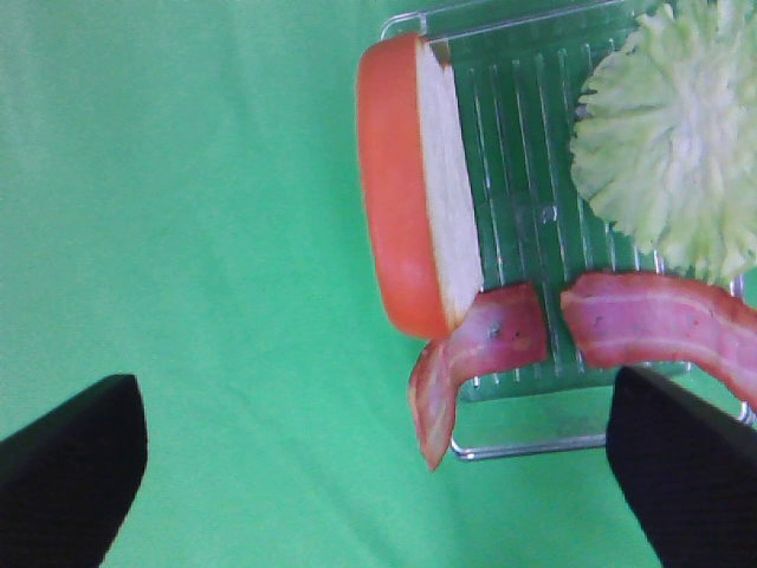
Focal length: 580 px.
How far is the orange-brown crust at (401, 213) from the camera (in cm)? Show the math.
True span ≈ 9.1 cm
Opposite edges: (385, 40), (413, 336)
Span in the image = sqrt((413 - 385)^2 + (336 - 40)^2) = 297 px
Depth = focal length * true span / span in the image = 580 * 9.1 / 297 = 17.8 cm
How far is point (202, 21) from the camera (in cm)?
30.6
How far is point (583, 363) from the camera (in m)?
0.305
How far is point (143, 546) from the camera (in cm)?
35.7
